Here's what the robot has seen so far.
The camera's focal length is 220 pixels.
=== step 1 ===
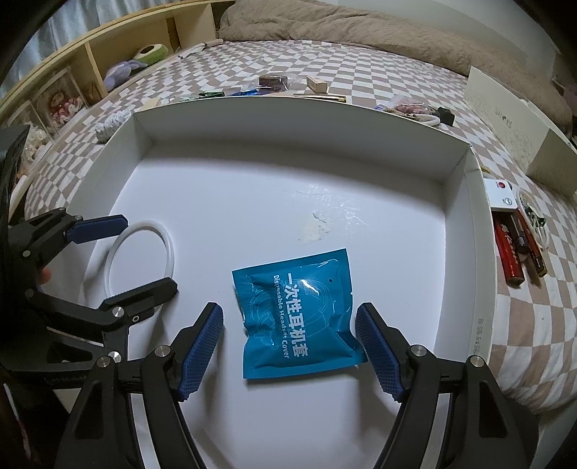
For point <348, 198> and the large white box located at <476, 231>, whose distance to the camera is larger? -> Point <348, 198>.
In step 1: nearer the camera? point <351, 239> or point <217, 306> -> Point <217, 306>.
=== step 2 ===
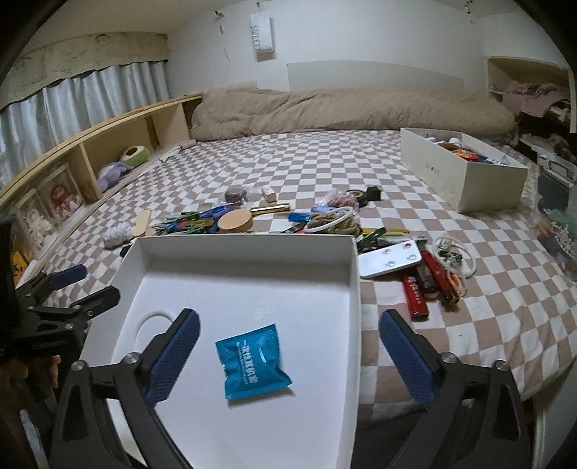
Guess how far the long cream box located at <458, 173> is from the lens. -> About 338 millimetres.
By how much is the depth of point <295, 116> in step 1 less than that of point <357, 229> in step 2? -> 173 millimetres.
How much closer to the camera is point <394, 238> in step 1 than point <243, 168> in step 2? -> 550 millimetres.
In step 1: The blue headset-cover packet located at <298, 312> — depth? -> About 109 millimetres.
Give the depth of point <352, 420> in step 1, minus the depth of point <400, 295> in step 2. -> -143 millimetres.
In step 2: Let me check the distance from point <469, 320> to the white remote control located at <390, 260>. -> About 132 millimetres.
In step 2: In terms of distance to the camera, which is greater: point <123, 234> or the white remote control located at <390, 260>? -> Point <123, 234>.
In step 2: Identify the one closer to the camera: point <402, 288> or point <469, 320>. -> Point <469, 320>.
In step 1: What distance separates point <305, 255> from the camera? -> About 138 millimetres.
